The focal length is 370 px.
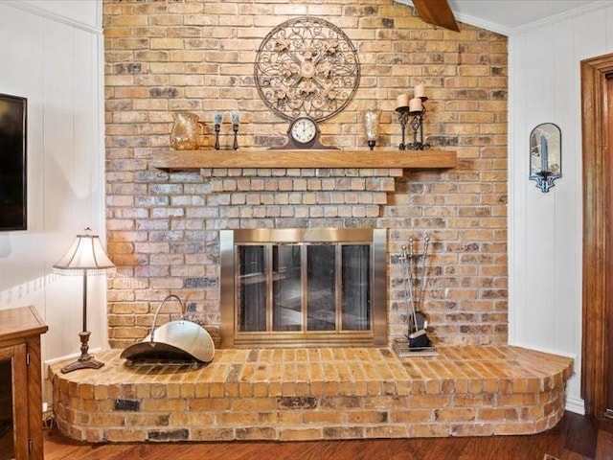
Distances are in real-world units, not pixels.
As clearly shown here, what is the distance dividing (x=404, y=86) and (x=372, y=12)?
1.77ft

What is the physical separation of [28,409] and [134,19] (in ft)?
7.69

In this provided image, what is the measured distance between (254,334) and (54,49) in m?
2.21

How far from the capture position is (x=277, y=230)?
2504mm

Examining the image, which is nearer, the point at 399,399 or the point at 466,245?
the point at 399,399

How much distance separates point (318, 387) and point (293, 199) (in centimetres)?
117

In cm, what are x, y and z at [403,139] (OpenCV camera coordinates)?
(65, -61, 247)

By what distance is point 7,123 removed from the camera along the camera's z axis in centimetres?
204

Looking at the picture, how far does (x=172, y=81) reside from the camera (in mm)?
2475

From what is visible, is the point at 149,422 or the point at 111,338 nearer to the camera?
the point at 149,422

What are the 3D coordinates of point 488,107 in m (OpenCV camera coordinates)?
(1.25, -0.83, 2.52)

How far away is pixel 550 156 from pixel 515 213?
1.34 feet

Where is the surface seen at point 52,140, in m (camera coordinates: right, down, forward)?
(-1.57, -0.55, 2.29)

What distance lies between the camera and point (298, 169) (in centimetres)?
237

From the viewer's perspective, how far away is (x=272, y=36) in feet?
8.17

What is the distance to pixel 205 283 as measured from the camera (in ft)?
8.20

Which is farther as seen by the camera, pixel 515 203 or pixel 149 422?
pixel 515 203

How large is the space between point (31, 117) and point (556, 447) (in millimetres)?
3483

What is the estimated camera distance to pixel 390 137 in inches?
99.1

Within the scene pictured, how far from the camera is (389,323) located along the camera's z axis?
2.53m

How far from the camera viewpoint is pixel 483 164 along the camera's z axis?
2527 mm
